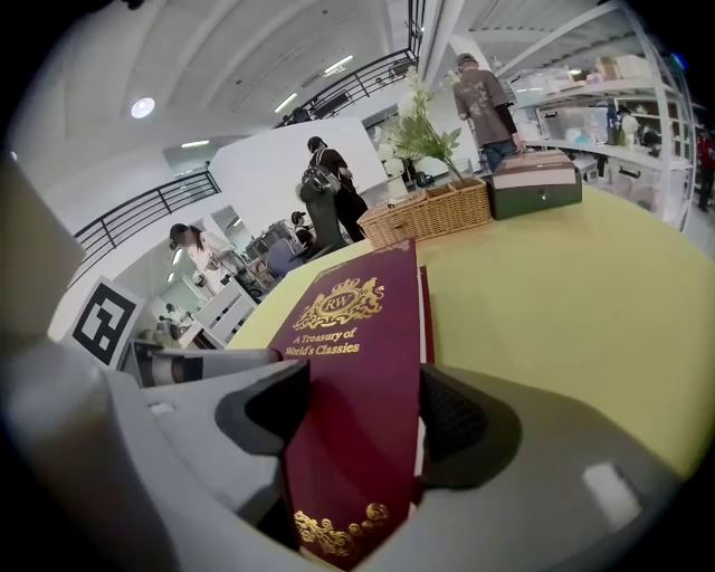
**Question:** Length of the straight line joining the red book at pixel (351, 359) and pixel (292, 249)?
**Answer:** 172.2 centimetres

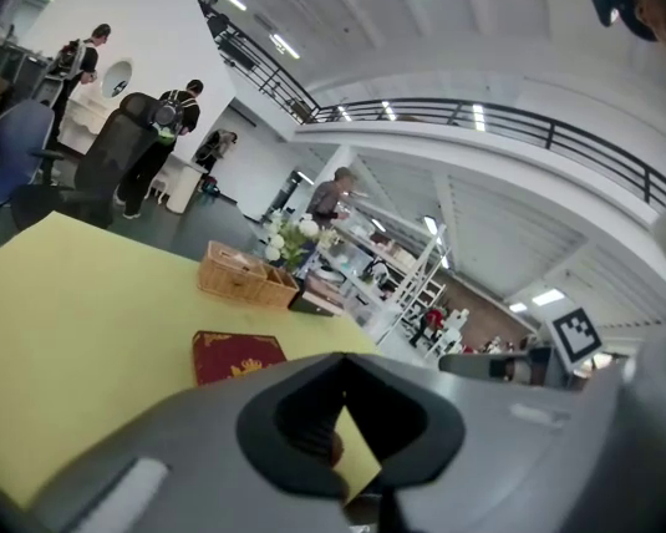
**Question:** Length of the straight line joining pixel (218, 238) and the red book at pixel (235, 355)?
**Answer:** 281.9 centimetres

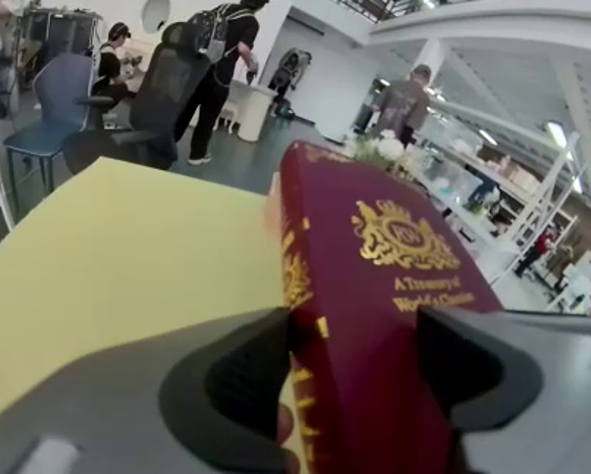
**Question:** Length of the straight line joining the red book at pixel (370, 304) and pixel (528, 281)?
**Answer:** 626.9 centimetres

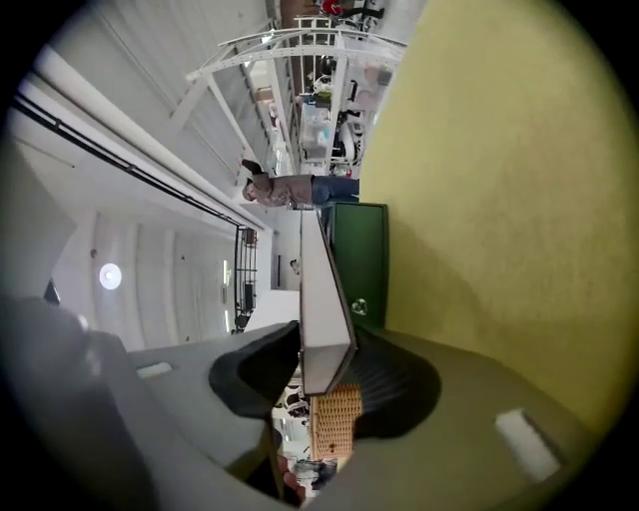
**Question:** Length of the straight line joining pixel (224, 126) and the dark green box at pixel (358, 259)?
**Answer:** 360.8 centimetres

